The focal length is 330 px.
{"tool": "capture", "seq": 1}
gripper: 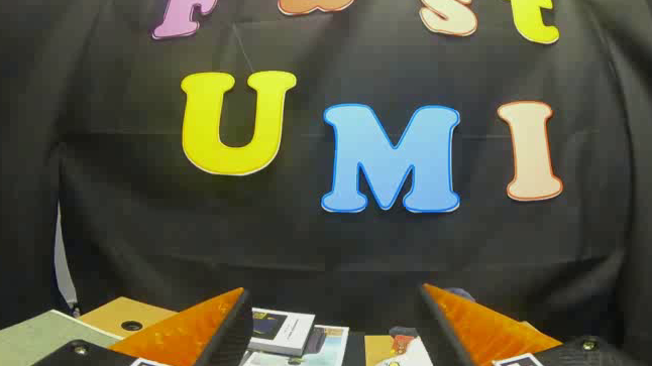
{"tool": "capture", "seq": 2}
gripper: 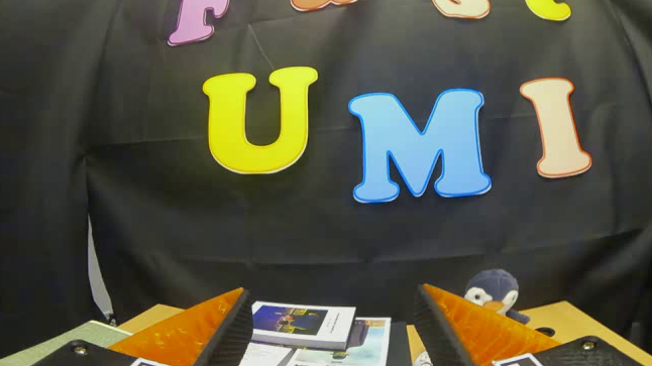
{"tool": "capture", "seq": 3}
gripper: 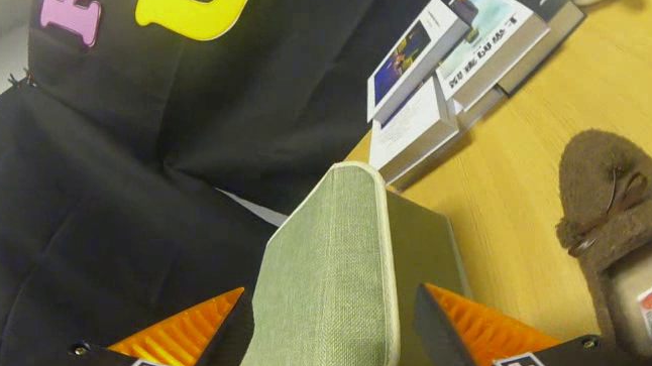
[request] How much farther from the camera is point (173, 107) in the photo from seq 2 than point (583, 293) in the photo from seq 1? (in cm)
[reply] 25.8 cm
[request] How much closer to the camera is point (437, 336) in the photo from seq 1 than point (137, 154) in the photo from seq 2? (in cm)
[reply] 81.1 cm
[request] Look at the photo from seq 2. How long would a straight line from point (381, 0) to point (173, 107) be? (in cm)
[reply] 71.7 cm
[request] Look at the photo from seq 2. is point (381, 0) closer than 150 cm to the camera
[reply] Yes
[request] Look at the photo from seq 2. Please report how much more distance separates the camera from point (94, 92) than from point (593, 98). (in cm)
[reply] 24.0 cm
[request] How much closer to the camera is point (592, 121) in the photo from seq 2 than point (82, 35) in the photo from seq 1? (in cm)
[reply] 14.0 cm
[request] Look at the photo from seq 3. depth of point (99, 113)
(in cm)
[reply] 95.8 cm
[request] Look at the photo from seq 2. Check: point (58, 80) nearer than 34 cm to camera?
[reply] No
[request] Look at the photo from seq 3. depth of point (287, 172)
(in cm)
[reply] 103.0 cm
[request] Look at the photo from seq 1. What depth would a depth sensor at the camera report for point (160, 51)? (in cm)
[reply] 87.4 cm
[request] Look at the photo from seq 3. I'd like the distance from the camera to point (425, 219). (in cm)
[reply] 35.5 cm
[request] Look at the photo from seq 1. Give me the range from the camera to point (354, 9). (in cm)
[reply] 83.0 cm
